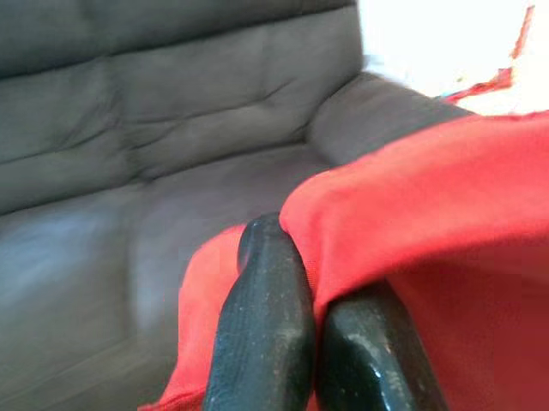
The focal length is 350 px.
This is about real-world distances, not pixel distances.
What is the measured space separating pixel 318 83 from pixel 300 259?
933 millimetres

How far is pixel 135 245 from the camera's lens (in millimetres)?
677

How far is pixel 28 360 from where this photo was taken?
51.4cm

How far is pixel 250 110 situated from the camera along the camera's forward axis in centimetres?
91.5

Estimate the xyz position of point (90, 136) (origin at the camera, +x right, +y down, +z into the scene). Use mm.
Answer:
(-478, -169, 882)

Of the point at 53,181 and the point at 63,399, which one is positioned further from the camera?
the point at 53,181

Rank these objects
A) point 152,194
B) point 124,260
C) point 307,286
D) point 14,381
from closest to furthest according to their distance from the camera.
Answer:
point 307,286, point 14,381, point 124,260, point 152,194

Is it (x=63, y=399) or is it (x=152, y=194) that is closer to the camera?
(x=63, y=399)

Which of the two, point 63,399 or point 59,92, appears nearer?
point 63,399

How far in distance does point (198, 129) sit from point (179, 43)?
0.22m

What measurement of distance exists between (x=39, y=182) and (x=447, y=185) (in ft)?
3.35

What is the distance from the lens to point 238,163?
34.27 inches

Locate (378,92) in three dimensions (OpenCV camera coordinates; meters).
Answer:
(0.255, -0.275, 0.862)

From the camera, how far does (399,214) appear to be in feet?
0.20

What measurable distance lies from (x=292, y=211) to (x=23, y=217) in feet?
3.15

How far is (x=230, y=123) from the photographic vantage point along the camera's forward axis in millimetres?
907

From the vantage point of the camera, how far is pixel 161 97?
0.88 m

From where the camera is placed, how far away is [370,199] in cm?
6.2

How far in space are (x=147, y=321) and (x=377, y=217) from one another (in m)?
0.57

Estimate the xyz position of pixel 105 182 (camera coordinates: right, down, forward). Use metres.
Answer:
(-0.449, -0.052, 0.899)

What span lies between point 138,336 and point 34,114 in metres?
0.66

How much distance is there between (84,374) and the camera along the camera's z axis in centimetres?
52.0

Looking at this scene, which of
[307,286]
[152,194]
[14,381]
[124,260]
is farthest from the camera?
[152,194]
